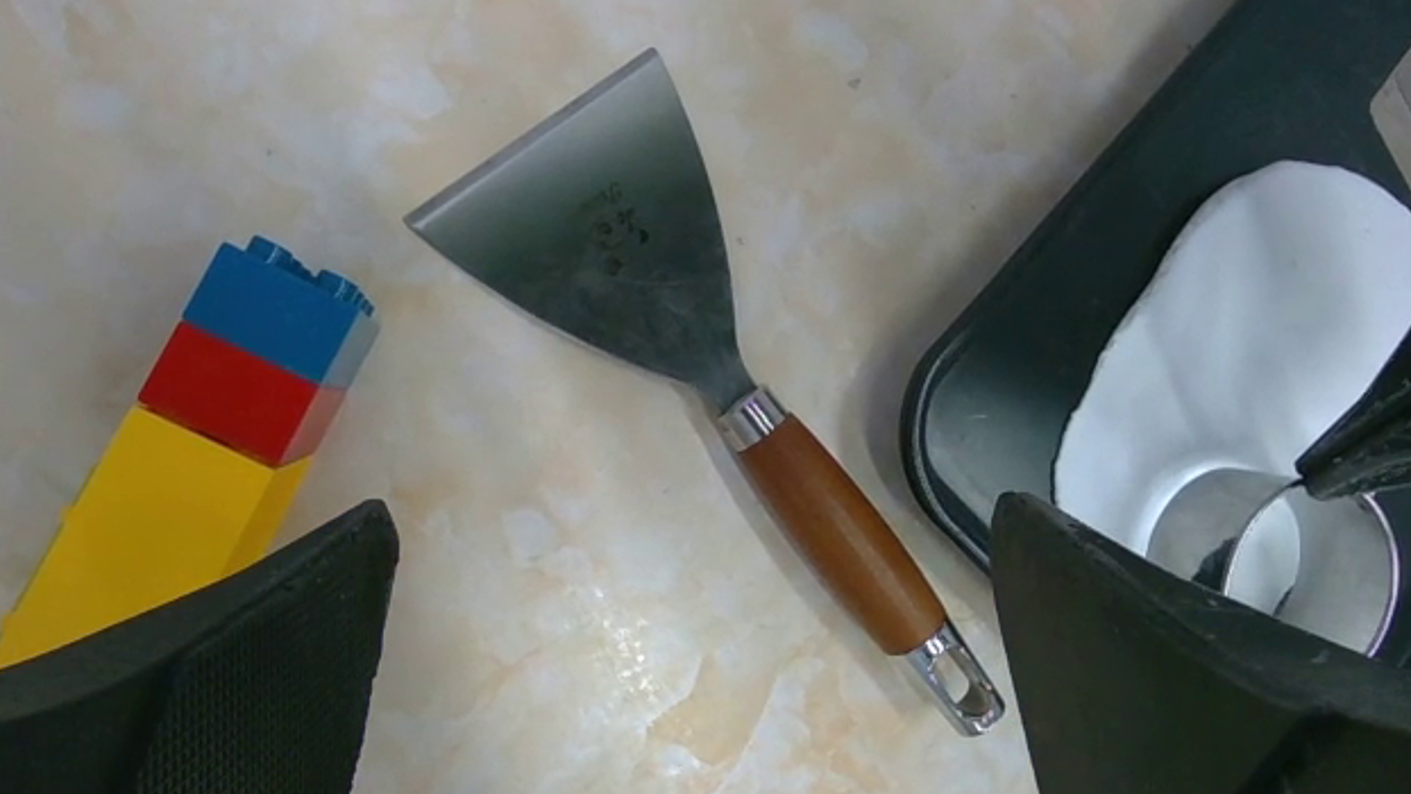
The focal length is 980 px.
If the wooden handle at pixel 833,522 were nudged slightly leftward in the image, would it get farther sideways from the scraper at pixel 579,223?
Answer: no
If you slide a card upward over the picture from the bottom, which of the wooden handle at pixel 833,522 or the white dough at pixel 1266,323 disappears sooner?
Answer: the wooden handle
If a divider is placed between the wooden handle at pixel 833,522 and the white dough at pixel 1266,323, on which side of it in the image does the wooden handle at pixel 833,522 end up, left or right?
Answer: left
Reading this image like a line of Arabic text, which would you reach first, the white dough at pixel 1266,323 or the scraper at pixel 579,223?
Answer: the white dough
